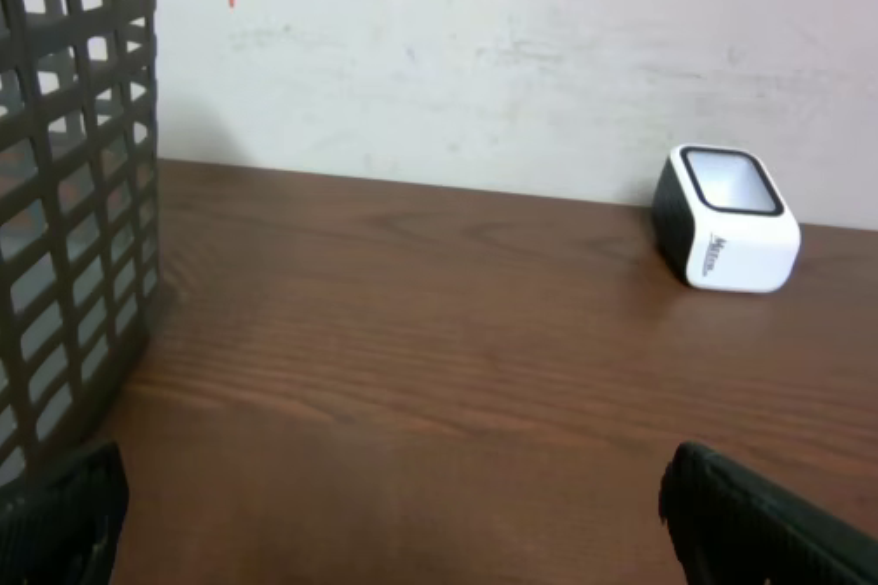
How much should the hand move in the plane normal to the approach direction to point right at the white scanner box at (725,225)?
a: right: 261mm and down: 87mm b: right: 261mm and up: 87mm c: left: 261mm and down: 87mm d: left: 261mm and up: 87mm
a
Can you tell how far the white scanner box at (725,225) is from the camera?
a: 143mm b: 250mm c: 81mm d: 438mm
d
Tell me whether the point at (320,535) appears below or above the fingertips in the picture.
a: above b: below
b
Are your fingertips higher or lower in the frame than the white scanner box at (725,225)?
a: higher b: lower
b
